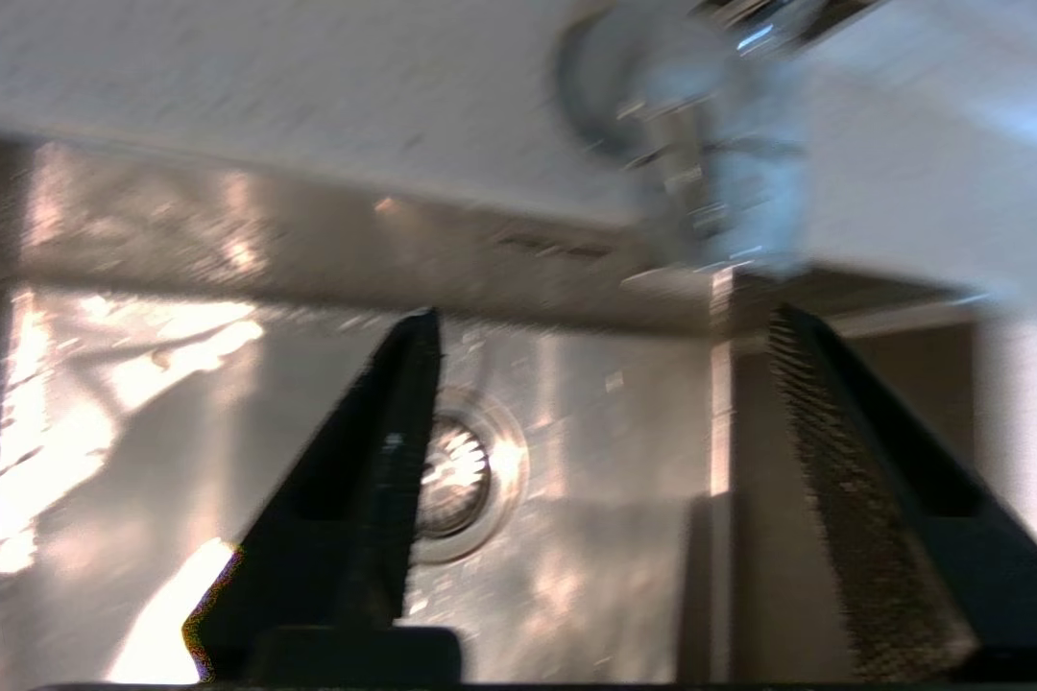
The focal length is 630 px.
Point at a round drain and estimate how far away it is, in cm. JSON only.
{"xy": [459, 464], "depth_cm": 42.3}
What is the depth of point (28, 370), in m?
0.325
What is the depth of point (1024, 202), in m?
0.333
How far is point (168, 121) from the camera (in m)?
0.160
